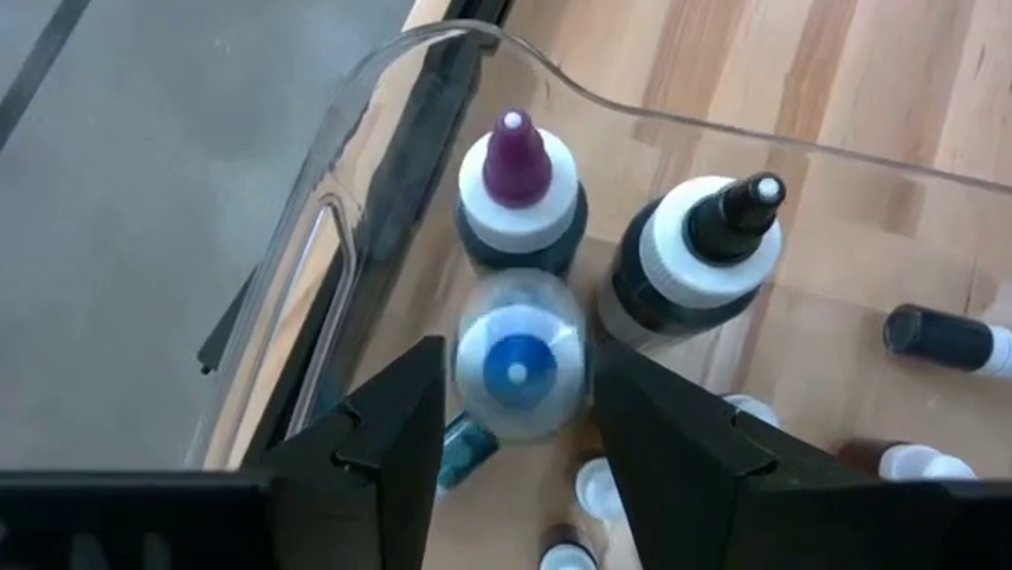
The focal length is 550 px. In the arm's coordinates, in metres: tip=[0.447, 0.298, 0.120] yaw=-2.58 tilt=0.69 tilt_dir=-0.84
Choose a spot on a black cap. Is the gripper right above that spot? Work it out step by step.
Black cap: pixel (733, 216)
Spot straight below the gripper: (532, 368)
Offset right in the image ≈ 0.039 m
Offset up in the image ≈ 0.025 m
Image right, in the arm's axes = (cos(yaw), sin(yaw)) = (cos(-2.58), sin(-2.58)) = (-0.846, -0.533)
Image up, in the arm's axes = (-sin(yaw), cos(yaw)) = (0.533, -0.846)
Move = offset right × image right + offset up × image up = 0.039 × (-0.846, -0.533) + 0.025 × (0.533, -0.846) = (-0.020, -0.042) m
Target = tip + move = (0.447, 0.298) + (-0.020, -0.042) = (0.427, 0.256) m
Length of the move = √((-0.020)² + (-0.042)²) = 0.047 m
Lined up (within 0.02 m)? 0.047 ≥ 0.02, so no
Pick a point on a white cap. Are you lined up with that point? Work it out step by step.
White cap: pixel (595, 483)
Spot straight below the gripper: (532, 368)
Offset right in the image ≈ 0.014 m
Offset up in the image ≈ -0.025 m
Image right, in the arm's axes = (cos(yaw), sin(yaw)) = (cos(-2.58), sin(-2.58)) = (-0.846, -0.533)
Image up, in the arm's axes = (-sin(yaw), cos(yaw)) = (0.533, -0.846)
Move = offset right × image right + offset up × image up = 0.014 × (-0.846, -0.533) + (-0.025) × (0.533, -0.846) = (-0.025, 0.014) m
Target = tip + move = (0.447, 0.298) + (-0.025, 0.014) = (0.422, 0.312) m
Length of the move = √((-0.025)² + 0.014²) = 0.029 m
Lined up (within 0.02 m)? 0.029 ≥ 0.02, so no
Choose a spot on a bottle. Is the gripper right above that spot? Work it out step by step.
Bottle: pixel (520, 209)
Spot straight below the gripper: (532, 368)
Offset right in the image ≈ -0.001 m
Offset up in the image ≈ 0.032 m
Image right, in the arm's axes = (cos(yaw), sin(yaw)) = (cos(-2.58), sin(-2.58)) = (-0.846, -0.533)
Image up, in the arm's axes = (-sin(yaw), cos(yaw)) = (0.533, -0.846)
Move = offset right × image right + offset up × image up = -0.001 × (-0.846, -0.533) + 0.032 × (0.533, -0.846) = (0.018, -0.027) m
Target = tip + move = (0.447, 0.298) + (0.018, -0.027) = (0.465, 0.271) m
Length of the move = √(0.018² + (-0.027)²) = 0.032 m
Lined up (within 0.02 m)? 0.032 ≥ 0.02, so no
